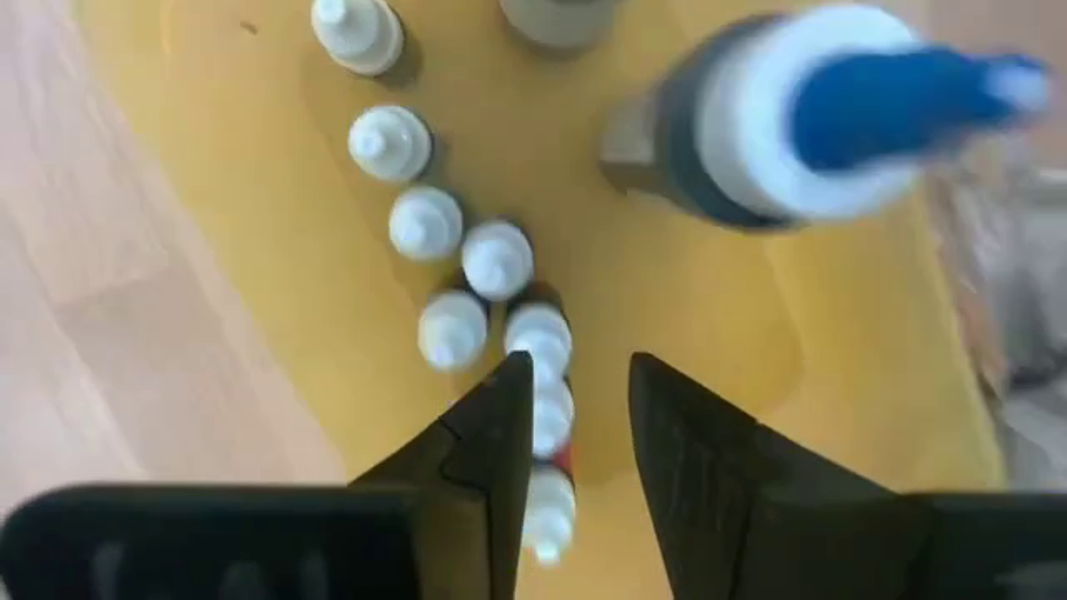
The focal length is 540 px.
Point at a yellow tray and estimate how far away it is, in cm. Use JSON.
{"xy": [784, 334], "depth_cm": 18.2}
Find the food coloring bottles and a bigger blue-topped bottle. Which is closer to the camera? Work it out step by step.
Food coloring bottles: pixel (497, 259), depth ~ 13.3 cm
Bigger blue-topped bottle: pixel (834, 109), depth ~ 6.4 cm
Depths: 6.4 < 13.3
Closer to the camera: bigger blue-topped bottle
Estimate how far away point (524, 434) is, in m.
0.083
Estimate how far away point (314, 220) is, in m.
0.169
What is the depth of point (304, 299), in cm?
17.4
